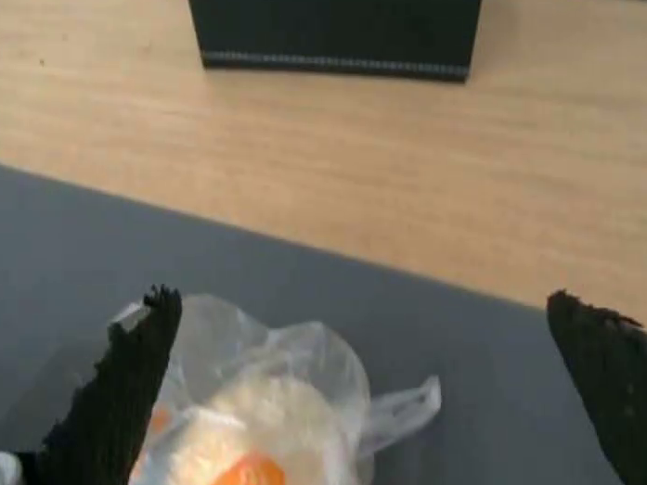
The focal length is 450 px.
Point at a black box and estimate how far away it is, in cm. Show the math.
Pixel: (402, 24)
Edge pixels: (195, 26), (476, 26)
Span in the image = 476 - 195 = 281 px
Actual span ≈ 19.3 cm
Depth = focal length * actual span / span in the image = 450 * 19.3 / 281 = 30.9 cm
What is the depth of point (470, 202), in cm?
27.2
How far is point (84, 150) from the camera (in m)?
0.302
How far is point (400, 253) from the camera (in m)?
0.256
